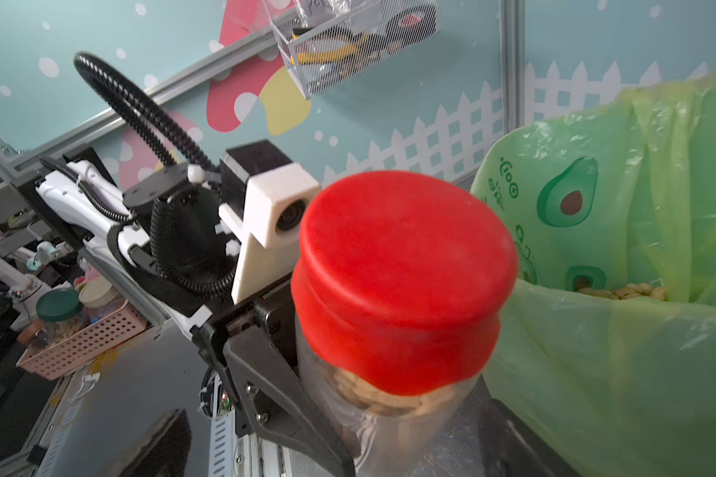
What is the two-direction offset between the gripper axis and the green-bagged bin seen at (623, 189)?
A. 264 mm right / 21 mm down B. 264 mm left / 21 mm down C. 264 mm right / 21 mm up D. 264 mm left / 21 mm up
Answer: C. 264 mm right / 21 mm up
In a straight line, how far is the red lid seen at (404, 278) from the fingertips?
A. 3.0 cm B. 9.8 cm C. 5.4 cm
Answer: C. 5.4 cm
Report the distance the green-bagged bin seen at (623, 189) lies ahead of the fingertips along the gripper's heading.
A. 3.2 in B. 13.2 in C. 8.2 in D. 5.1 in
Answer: C. 8.2 in
